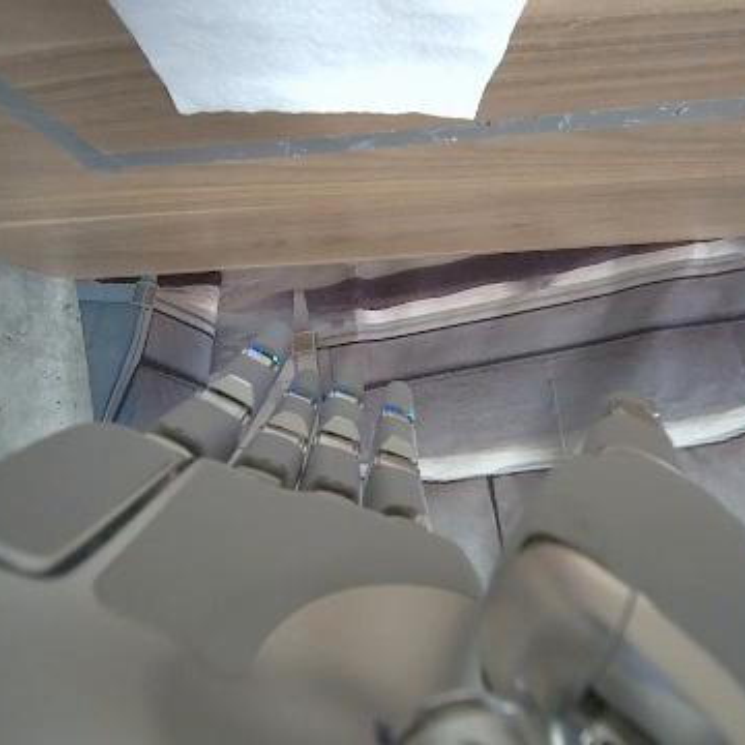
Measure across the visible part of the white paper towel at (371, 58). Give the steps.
True span ≈ 15.1 cm
Opposite edges: (150, 58), (499, 58)
Span in the image = 499 - 150 = 349 px
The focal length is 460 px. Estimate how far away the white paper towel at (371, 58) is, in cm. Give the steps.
Depth = focal length × true span / span in the image = 460 × 15.1 / 349 = 19.9 cm
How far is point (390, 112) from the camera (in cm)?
24.7
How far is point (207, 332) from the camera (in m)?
0.551
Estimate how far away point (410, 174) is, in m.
0.321
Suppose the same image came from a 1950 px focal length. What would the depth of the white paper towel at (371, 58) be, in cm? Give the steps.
Depth = focal length × true span / span in the image = 1950 × 15.1 / 349 = 84.4 cm
